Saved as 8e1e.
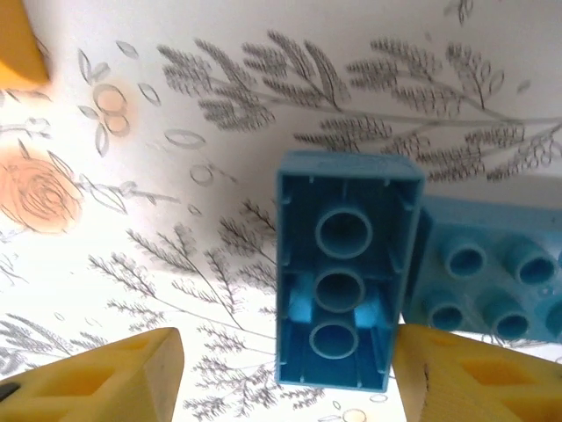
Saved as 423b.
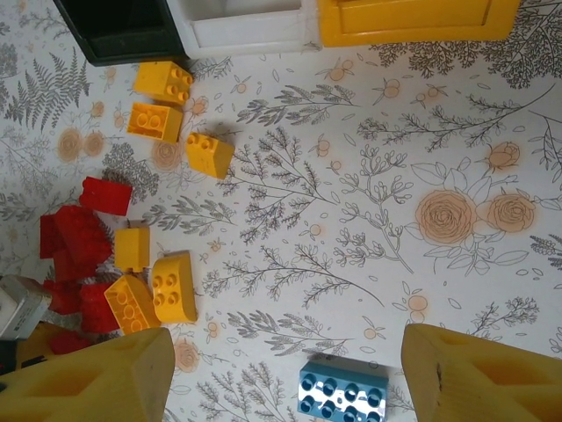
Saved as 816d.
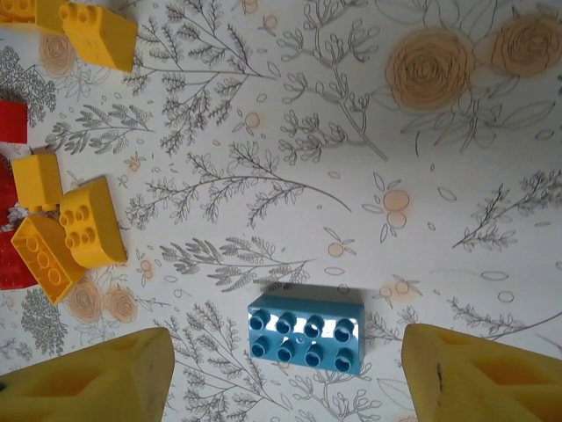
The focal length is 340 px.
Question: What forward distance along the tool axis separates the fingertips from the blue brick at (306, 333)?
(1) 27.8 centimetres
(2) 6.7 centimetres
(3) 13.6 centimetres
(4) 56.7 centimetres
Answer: (2)

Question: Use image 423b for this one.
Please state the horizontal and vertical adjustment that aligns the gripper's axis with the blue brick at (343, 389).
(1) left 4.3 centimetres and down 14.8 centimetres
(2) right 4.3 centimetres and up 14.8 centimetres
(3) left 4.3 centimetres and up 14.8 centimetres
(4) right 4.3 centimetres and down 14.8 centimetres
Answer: (4)

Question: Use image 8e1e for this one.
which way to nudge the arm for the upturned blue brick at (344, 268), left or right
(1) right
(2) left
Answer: (1)

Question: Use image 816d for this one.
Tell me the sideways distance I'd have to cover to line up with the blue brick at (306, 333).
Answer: right 1.1 centimetres

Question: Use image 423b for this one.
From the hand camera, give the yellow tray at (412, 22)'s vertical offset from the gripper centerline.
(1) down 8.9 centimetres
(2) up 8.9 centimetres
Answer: (2)

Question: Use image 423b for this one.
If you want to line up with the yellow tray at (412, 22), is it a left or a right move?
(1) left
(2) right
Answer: (2)

